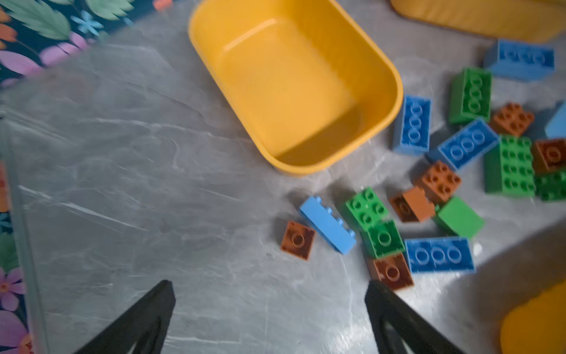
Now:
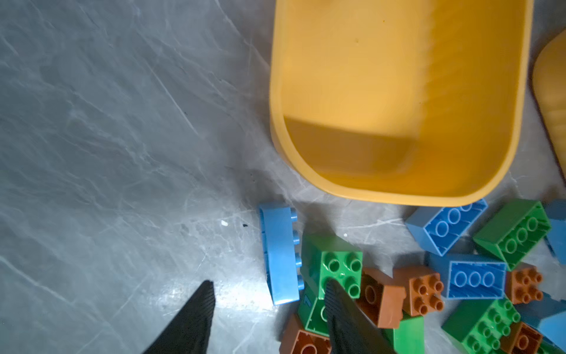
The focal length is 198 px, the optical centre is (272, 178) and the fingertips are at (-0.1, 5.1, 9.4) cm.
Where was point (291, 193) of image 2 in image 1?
[311, 190]
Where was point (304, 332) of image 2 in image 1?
[378, 260]
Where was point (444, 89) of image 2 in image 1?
[347, 68]
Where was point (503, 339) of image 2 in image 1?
[534, 164]
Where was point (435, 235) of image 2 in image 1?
[414, 142]
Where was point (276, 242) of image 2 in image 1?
[317, 219]
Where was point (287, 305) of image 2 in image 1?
[356, 252]
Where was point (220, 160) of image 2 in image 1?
[261, 204]
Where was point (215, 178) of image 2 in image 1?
[266, 215]
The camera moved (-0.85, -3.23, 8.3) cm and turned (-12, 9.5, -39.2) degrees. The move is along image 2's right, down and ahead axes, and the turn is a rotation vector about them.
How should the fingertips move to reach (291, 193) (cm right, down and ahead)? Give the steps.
Match in image 1: (311, 190)
Lens distortion: small
Corrected for the turn = (311, 190) rotated by (12, -9.5, 39.2) degrees = (278, 162)
Shift in y = 162 − 193 = -31 px
Pixels from centre = 162 − 178 = -16 px
Depth = (focal length × move down − pixels from centre × move ahead) / shift = (198 × (-3.23) − (-16) × 8.3) / (-31) = (-639.54 − (-132.8)) / (-31) = -506.74 / (-31) = 16.3 cm
Right of the camera ≈ 1.5 cm
Down from the camera ≈ 1.1 cm
From the fingertips = (right, down, depth) − fingertips = (1.5, 1.1, 16.3) − (-0.1, 5.1, 9.4) = (1.6, -4.0, 6.9) cm
Between the fingers? no
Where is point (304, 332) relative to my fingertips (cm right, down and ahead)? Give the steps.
Match in image 1: (378, 260)
Lens distortion: small
Corrected for the turn = (378, 260) rotated by (12, -9.5, 39.2) degrees = (282, 246)
Shift in y = 246 − 332 = -86 px
Pixels from centre = 246 − 178 = 68 px
Depth = (focal length × move down − pixels from centre × move ahead) / shift = (198 × (-3.23) − 68 × 8.3) / (-86) = (-639.54 − 564.4) / (-86) = -1203.94 / (-86) = 14.0 cm
Right of the camera ≈ 2.3 cm
Down from the camera ≈ 10.2 cm
From the fingertips = (right, down, depth) − fingertips = (2.3, 10.2, 14.0) − (-0.1, 5.1, 9.4) = (2.4, 5.1, 4.6) cm
Between the fingers? no
